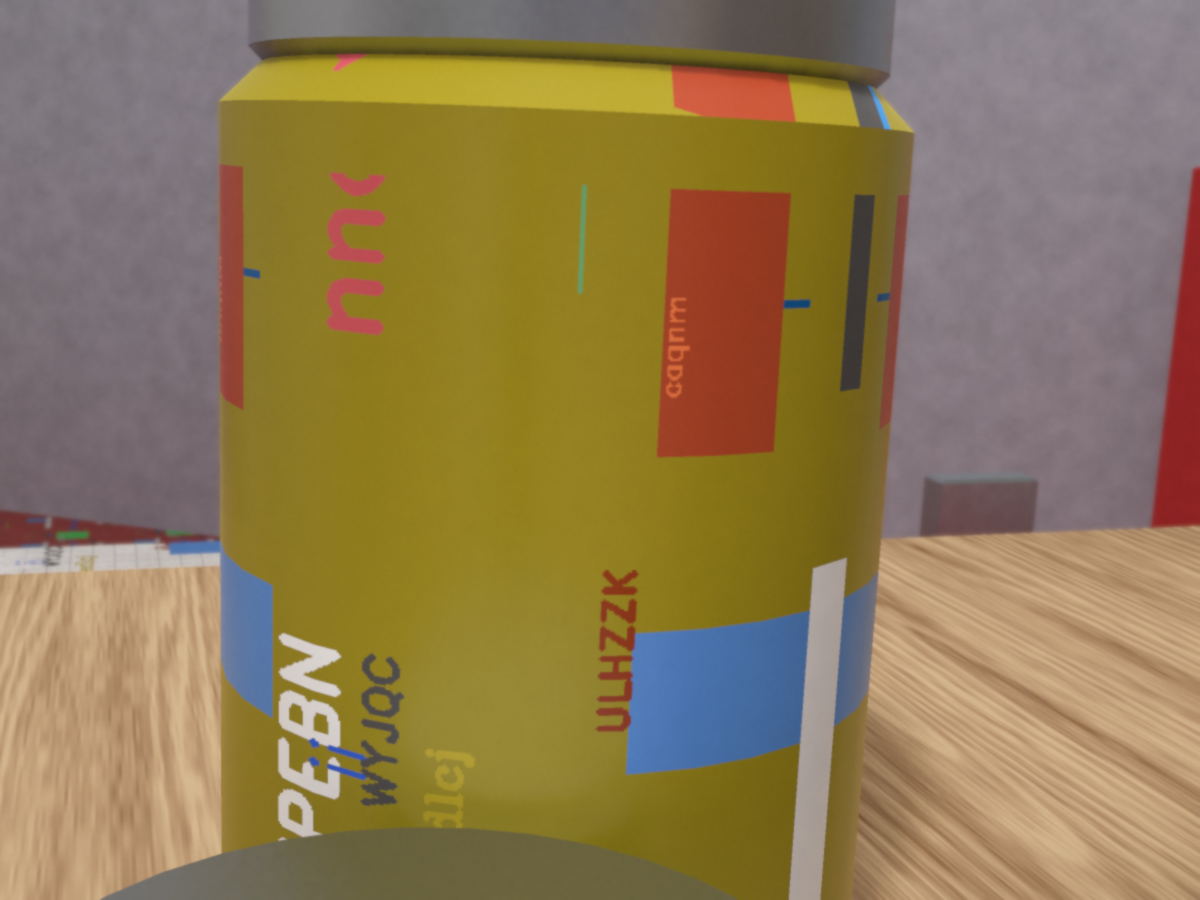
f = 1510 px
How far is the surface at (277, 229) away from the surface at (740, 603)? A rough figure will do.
67 mm
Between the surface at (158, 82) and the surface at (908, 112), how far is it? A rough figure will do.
1741 mm
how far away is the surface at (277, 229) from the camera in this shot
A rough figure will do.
169 mm
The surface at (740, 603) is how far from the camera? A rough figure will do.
171 mm
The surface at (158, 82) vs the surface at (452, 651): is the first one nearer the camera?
No
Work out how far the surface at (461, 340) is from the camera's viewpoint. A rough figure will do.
160 mm
